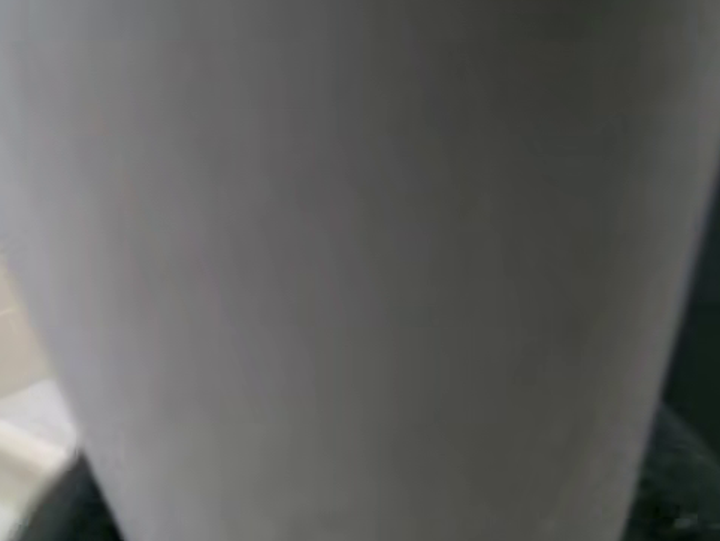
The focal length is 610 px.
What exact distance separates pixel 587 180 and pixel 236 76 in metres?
0.027

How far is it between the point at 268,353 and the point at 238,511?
0.066 ft

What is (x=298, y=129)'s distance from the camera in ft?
0.137

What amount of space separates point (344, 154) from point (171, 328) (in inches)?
0.80

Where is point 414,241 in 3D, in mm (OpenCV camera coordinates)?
(4, -2, 45)

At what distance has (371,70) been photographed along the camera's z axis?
41 millimetres

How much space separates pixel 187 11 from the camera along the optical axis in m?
0.038

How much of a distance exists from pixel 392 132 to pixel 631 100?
1.8 centimetres

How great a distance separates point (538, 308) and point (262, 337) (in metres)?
0.022

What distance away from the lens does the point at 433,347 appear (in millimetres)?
49

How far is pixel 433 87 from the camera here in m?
0.042

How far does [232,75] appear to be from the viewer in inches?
1.58

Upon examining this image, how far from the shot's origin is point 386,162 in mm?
43

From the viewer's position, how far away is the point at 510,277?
48mm

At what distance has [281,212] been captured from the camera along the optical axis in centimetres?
4.4

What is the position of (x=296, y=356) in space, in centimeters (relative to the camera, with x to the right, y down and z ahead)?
(-0.5, 0.7, 4.9)

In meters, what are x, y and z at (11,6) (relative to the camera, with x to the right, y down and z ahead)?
(-0.023, -0.018, 0.040)

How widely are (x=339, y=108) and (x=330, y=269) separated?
12mm
